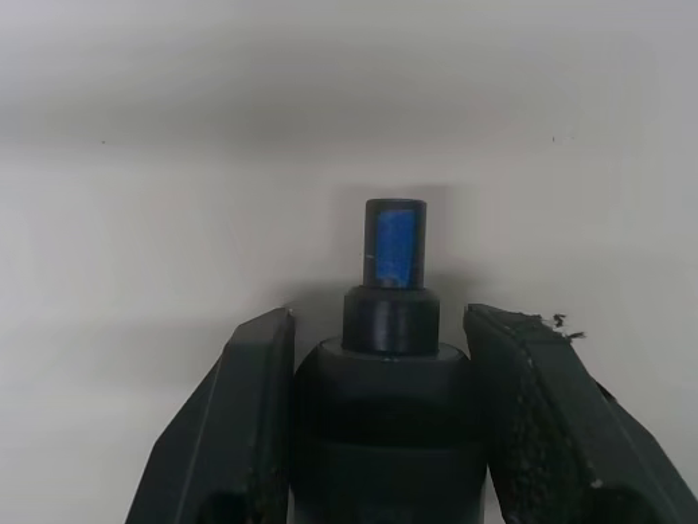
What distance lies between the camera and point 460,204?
0.339 feet

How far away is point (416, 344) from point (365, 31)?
6.2cm

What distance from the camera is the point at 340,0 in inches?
4.11

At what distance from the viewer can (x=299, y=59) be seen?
0.341ft

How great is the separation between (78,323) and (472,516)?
80 mm

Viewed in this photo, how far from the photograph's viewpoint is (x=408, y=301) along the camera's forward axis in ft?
0.297

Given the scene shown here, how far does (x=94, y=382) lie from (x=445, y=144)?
0.084 meters

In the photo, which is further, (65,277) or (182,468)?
(65,277)

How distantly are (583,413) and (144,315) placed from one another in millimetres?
79

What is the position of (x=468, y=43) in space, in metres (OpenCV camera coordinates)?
(0.024, -0.044, 0.106)

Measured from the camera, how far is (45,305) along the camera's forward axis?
10.2cm

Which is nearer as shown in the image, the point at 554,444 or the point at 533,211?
the point at 554,444

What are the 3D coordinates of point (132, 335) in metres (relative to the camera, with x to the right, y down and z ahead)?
(-0.043, 0.014, 0.103)

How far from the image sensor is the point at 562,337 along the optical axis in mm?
79

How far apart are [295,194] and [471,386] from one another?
48 millimetres

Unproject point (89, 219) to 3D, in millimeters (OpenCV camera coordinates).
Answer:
(-51, -8, 102)

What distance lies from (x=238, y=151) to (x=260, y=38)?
0.88 inches

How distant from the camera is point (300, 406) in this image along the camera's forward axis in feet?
0.295

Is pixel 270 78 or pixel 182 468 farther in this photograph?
pixel 270 78

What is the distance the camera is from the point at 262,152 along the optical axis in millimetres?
104

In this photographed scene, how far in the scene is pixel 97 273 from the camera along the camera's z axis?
10.3 cm
